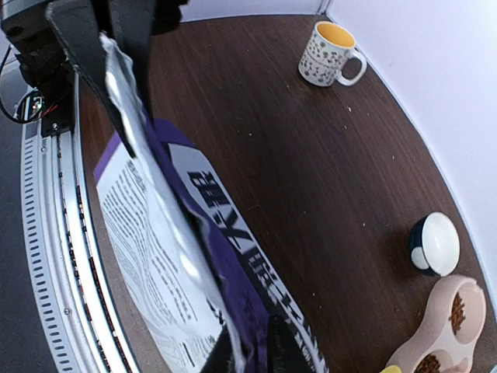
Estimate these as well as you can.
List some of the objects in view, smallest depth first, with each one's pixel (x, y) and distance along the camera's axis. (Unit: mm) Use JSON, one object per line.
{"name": "dark blue cup", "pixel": [433, 242], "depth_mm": 408}
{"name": "white mug", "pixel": [329, 46], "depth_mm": 431}

